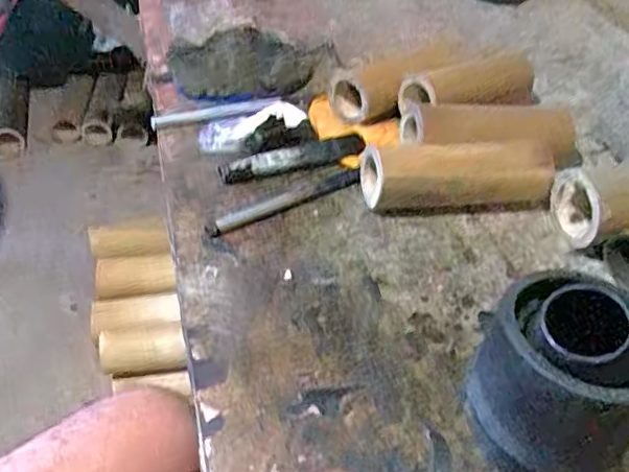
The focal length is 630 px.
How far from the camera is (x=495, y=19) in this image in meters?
0.977

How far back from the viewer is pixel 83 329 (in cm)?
119.4

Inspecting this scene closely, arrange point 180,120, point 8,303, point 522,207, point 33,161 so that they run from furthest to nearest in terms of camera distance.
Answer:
point 33,161, point 8,303, point 180,120, point 522,207

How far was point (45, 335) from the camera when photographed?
1173mm

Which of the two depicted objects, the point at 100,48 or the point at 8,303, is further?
the point at 100,48

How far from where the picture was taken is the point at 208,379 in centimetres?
44.5

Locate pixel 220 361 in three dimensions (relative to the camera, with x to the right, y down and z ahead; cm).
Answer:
(-6.8, 9.2, 45.7)

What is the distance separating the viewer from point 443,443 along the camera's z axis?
0.422 m

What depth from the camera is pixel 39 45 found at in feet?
5.274

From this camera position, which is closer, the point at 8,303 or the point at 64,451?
the point at 64,451

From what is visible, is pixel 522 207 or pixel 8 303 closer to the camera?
pixel 522 207

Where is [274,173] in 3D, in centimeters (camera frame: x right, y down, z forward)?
(-4.0, -6.1, 62.1)

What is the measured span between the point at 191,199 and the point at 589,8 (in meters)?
0.783

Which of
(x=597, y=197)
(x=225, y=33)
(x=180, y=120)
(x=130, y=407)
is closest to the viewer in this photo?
(x=130, y=407)

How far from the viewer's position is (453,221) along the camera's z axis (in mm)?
592

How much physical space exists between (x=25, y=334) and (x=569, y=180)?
0.995 metres

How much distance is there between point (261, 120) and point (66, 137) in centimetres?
102.7

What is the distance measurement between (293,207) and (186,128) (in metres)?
0.169

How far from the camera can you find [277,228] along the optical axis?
0.566 metres

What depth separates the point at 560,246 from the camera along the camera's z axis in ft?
1.914

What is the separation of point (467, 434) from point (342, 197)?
0.259 meters

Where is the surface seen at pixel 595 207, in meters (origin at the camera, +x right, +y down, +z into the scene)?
(0.249, -0.026, 0.559)

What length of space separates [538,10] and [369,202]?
1.989ft
